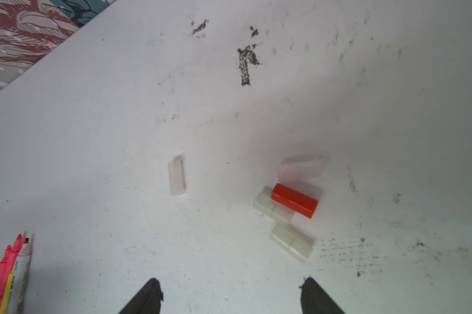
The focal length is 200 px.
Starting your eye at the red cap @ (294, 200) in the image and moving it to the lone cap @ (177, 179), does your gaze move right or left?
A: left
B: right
A
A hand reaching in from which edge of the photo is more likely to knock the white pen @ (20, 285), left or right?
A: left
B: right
A
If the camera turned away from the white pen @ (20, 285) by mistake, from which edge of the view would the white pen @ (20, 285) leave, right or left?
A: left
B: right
A
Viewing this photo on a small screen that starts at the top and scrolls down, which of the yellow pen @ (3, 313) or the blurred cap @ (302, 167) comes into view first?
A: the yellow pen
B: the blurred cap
B
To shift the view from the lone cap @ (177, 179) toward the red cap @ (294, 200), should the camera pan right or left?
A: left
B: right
B
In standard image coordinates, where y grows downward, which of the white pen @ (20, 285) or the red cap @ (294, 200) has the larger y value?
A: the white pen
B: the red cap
A
